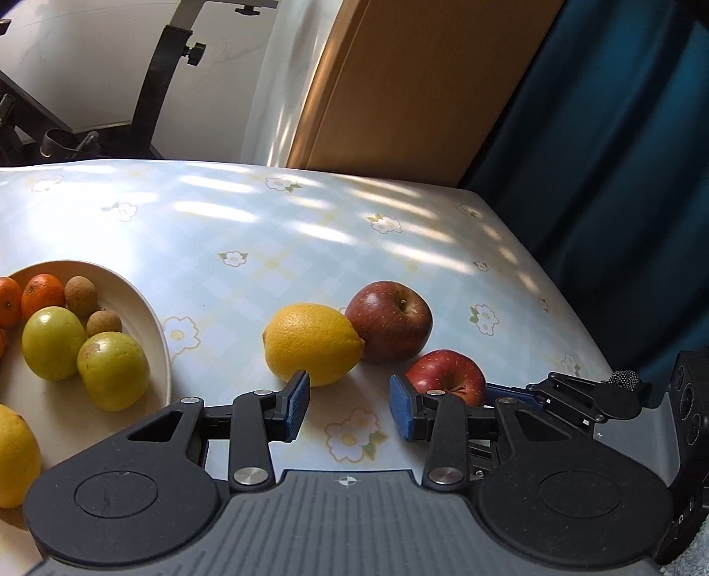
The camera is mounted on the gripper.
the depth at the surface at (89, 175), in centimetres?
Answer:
28.1
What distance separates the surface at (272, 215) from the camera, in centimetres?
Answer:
33.7
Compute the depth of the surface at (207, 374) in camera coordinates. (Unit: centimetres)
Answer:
20.7
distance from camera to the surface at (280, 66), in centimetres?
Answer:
60.4
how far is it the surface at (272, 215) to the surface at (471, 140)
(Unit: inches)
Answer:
15.8
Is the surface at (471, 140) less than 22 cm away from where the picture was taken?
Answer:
no
